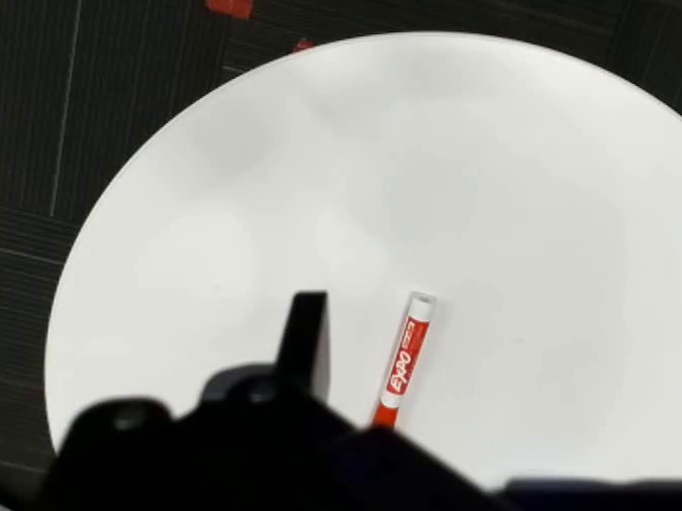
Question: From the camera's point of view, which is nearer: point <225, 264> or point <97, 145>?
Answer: Point <225, 264>.

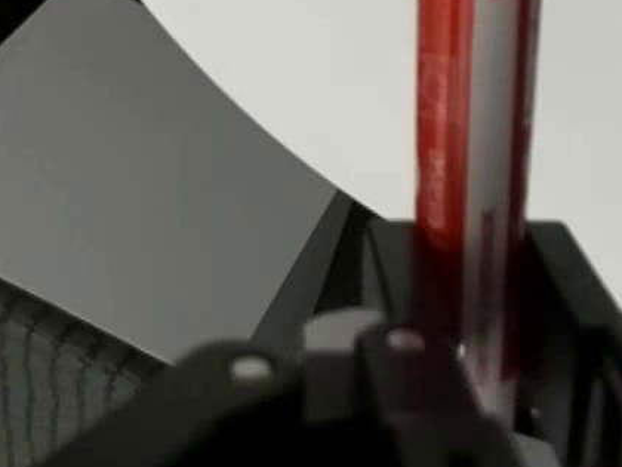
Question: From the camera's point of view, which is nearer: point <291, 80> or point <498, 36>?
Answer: Point <498, 36>.

